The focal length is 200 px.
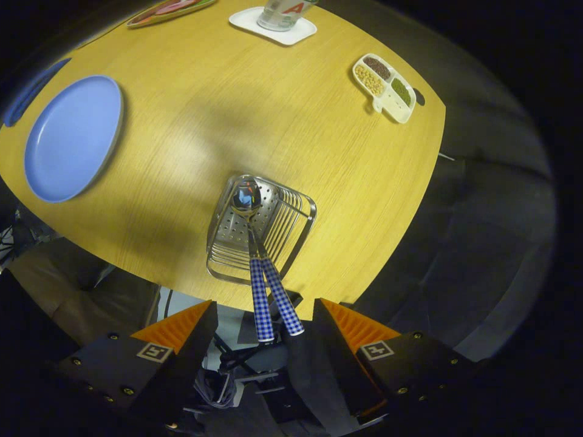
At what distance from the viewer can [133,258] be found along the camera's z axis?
0.198 metres

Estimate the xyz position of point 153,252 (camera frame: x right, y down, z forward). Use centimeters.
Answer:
(-18.2, 5.2, 20.9)

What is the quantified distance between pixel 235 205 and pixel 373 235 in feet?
0.877

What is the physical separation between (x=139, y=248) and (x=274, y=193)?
203 mm

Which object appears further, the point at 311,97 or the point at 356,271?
the point at 356,271

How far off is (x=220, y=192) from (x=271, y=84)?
0.614 ft

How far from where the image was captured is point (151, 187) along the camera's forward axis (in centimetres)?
19.2

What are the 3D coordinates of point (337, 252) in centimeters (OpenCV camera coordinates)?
(8.1, 6.7, 32.9)

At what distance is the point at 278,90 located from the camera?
0.211 metres

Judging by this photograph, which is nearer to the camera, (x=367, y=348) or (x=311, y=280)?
(x=367, y=348)

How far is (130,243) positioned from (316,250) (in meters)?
0.282

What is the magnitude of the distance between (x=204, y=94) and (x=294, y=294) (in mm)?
382

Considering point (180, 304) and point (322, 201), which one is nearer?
point (322, 201)

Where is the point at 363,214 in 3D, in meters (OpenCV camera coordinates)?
(0.126, -0.008, 0.327)

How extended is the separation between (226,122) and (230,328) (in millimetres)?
1439

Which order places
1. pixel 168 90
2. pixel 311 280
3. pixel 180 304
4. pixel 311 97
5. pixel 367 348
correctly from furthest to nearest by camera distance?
pixel 180 304
pixel 311 280
pixel 311 97
pixel 168 90
pixel 367 348

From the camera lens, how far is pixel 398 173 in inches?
13.11

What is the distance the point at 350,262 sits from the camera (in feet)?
1.146

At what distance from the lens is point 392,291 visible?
41.0 centimetres

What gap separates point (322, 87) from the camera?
0.228 metres

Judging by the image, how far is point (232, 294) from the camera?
0.268m

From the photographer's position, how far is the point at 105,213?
17.0 centimetres

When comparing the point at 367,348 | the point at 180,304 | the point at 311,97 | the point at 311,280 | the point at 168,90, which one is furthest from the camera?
the point at 180,304
